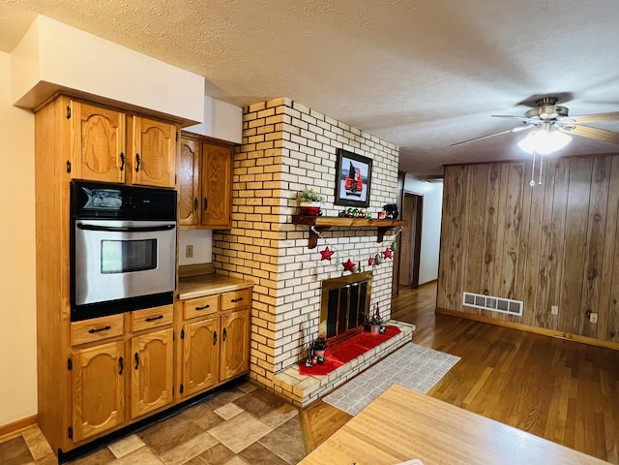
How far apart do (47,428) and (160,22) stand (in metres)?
2.57

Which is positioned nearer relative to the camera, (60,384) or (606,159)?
(60,384)

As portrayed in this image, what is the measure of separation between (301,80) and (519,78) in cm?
145

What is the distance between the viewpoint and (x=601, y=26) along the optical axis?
159 cm

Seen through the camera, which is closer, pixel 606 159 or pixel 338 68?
pixel 338 68

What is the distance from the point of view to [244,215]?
313 centimetres

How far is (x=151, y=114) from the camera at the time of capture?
2260mm

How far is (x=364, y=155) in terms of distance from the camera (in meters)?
3.86

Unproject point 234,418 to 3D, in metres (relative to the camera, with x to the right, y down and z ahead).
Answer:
(-0.56, 1.40, 2.53)

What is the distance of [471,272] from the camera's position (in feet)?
17.5

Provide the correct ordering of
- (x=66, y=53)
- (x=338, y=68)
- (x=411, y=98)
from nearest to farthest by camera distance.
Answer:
(x=66, y=53) < (x=338, y=68) < (x=411, y=98)

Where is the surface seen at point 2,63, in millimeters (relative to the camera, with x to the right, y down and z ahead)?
(-1936, -1064, 2129)

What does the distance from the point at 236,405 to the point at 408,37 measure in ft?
9.24

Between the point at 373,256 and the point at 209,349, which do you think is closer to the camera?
the point at 209,349

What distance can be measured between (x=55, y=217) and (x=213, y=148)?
4.55ft

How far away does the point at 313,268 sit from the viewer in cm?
325

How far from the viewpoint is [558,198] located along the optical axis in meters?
4.62

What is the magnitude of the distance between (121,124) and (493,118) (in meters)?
3.01

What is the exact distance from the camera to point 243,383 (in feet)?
10.1

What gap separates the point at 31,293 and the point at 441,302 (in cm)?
531

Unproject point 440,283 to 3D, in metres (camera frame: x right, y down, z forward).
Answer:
(2.18, 0.84, 5.62)

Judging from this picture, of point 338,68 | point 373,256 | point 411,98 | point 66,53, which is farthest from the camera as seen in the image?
point 373,256

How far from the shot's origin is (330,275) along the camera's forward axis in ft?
11.4
